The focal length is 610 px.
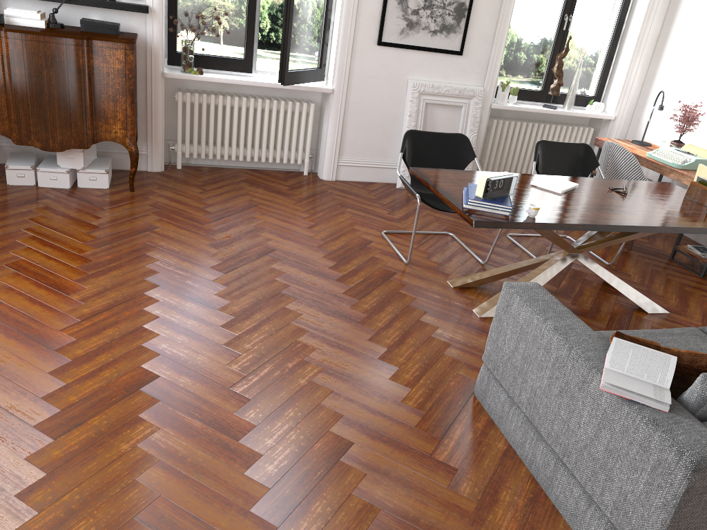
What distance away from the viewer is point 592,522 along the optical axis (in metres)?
2.30

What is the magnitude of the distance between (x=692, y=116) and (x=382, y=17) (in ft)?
10.1

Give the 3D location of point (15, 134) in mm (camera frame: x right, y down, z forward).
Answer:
(-2571, -1092, 4657)

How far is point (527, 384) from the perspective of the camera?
2.70 meters

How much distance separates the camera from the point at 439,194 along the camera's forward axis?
12.2 feet

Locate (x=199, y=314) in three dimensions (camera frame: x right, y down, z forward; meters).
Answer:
(-0.88, 0.21, 3.50)

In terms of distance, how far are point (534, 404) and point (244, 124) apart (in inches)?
167

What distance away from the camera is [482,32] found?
5993 millimetres

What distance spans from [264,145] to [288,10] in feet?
4.36

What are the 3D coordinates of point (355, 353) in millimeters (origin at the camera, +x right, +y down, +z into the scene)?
(13, 413, 3352)

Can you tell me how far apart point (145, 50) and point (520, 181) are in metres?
3.37

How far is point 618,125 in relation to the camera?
6866mm

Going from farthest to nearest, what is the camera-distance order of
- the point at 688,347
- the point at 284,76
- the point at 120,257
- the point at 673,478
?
1. the point at 284,76
2. the point at 120,257
3. the point at 688,347
4. the point at 673,478

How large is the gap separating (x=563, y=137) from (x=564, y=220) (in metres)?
3.86

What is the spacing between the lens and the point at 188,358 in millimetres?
3096

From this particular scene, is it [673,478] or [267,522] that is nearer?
[673,478]

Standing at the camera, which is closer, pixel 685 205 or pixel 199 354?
pixel 199 354

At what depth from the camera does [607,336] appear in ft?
10.2

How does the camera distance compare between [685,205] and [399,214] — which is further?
[399,214]

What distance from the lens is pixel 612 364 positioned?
2248 mm

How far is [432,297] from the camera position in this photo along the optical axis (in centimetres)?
411

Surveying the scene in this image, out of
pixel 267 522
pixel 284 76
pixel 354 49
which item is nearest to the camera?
pixel 267 522

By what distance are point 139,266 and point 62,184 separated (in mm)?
1603
